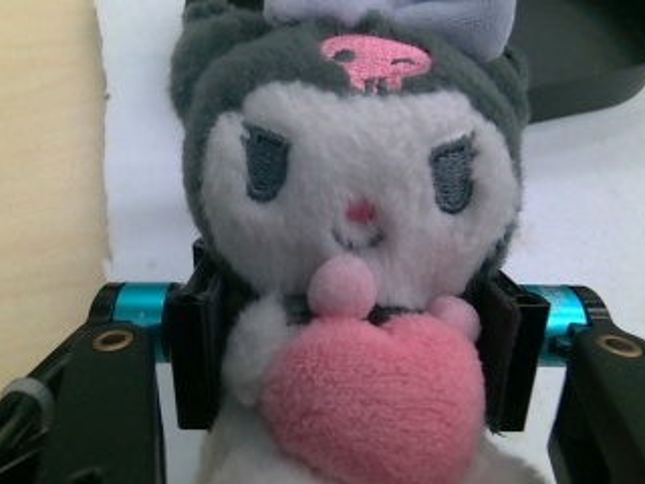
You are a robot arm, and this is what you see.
Input: So how far away from us is the plush at column 351, row 230 in this picture? No need to be exact.
Output: 7 centimetres
Input: How far back from the lens is the point at column 256, row 186? No need to be exact.
Output: 7 centimetres
Input: For my depth test, please say which of the point at column 277, row 357 and the point at column 533, row 101 is the farther object.
Output: the point at column 533, row 101
Input: Would the point at column 301, row 438 be farther from the viewpoint than the point at column 430, row 21? Reply YES or NO.
Output: NO
Input: how far away is the point at column 293, row 228 from the camera in this shot
No need to be exact.
Output: 7 centimetres
Input: Looking at this photo, what's the depth of the point at column 17, row 67? No need to be exact.
Output: 26 centimetres
